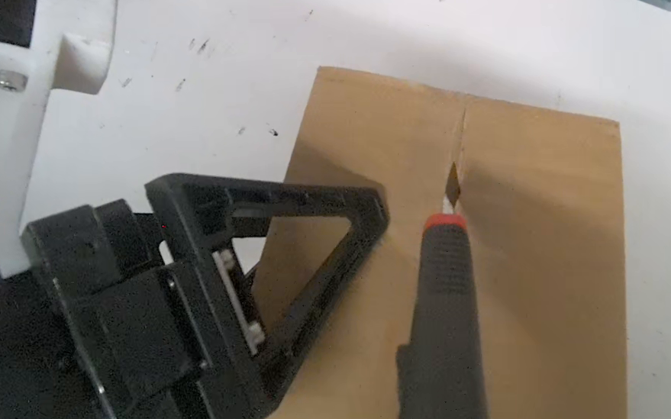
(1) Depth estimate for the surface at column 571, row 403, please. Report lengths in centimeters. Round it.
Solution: 16 centimeters or so.
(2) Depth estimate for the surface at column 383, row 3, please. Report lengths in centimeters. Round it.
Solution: 45 centimeters or so.
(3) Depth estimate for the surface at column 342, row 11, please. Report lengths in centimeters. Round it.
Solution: 45 centimeters or so.
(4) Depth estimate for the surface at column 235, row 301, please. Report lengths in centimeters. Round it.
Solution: 15 centimeters or so.
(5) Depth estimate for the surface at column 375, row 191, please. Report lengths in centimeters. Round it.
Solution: 19 centimeters or so.
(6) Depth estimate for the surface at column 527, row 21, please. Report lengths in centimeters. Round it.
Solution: 43 centimeters or so.
